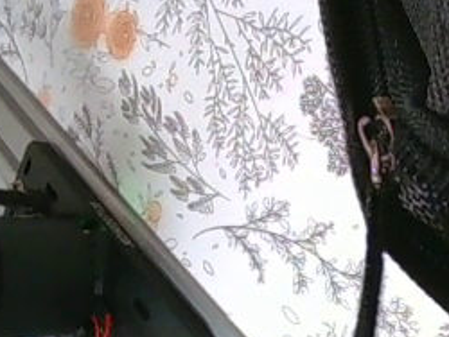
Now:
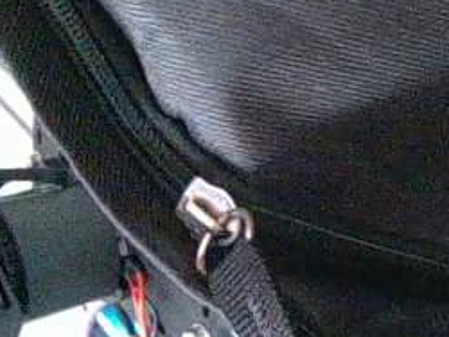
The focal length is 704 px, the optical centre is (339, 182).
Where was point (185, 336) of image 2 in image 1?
out of view
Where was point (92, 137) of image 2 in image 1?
moved
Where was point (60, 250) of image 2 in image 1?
[38, 276]
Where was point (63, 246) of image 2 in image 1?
[43, 273]
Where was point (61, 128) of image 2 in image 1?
moved
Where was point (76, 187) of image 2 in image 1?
[62, 220]
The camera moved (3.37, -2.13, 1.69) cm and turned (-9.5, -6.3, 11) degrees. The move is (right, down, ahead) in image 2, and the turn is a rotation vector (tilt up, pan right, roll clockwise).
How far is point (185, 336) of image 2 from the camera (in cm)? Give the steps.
In image 1: out of view, so can't triangulate
Depth ≈ 35.0 cm
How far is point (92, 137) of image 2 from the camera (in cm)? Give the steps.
In image 1: it moved, so can't triangulate
Depth ≈ 13.0 cm
